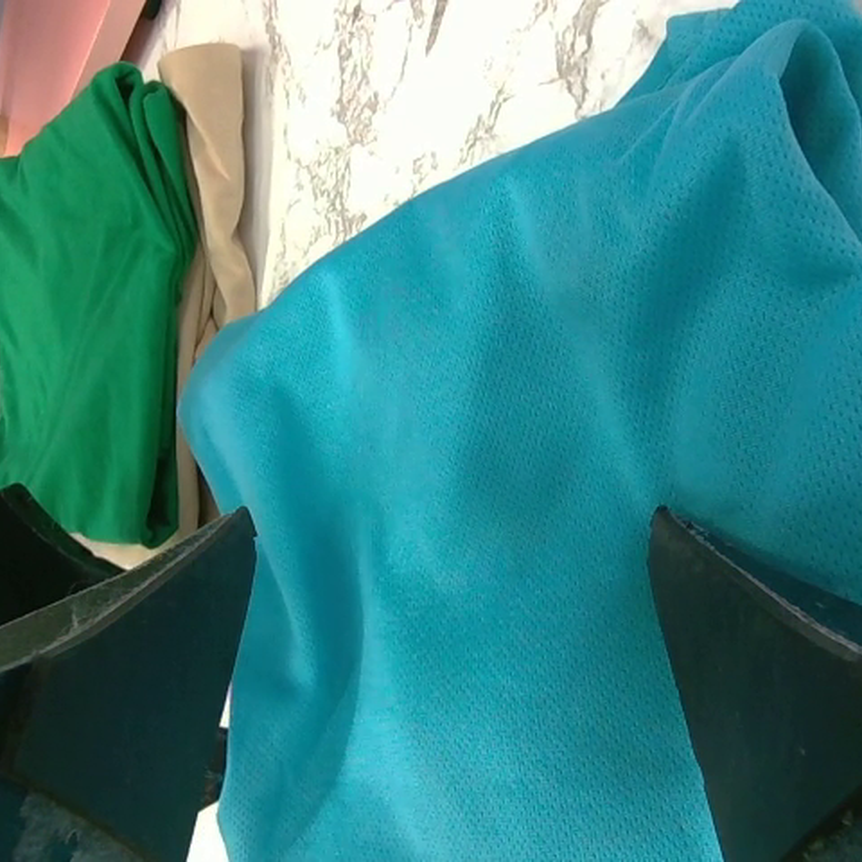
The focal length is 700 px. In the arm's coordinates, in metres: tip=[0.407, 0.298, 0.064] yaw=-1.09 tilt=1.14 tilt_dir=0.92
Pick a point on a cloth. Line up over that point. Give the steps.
Cloth: pixel (672, 304)
Where the gripper would land: (514, 527)
Gap right in the image ≈ 0.043 m
Gap up in the image ≈ 0.044 m
Image right, in the arm's axes = (cos(yaw), sin(yaw)) = (cos(-1.09), sin(-1.09)) = (0.462, -0.887)
Image up, in the arm's axes = (-sin(yaw), cos(yaw)) = (0.887, 0.462)
Move = gap right * image right + gap up * image up = 0.043 * (0.462, -0.887) + 0.044 * (0.887, 0.462) = (0.059, -0.018) m
New position = tip + move = (0.407, 0.298) + (0.059, -0.018) = (0.466, 0.280) m
Length of the move = sqrt(0.059^2 + (-0.018)^2) = 0.062 m
Lined up before moving (within 0.02 m)? 0.062 >= 0.02, so no
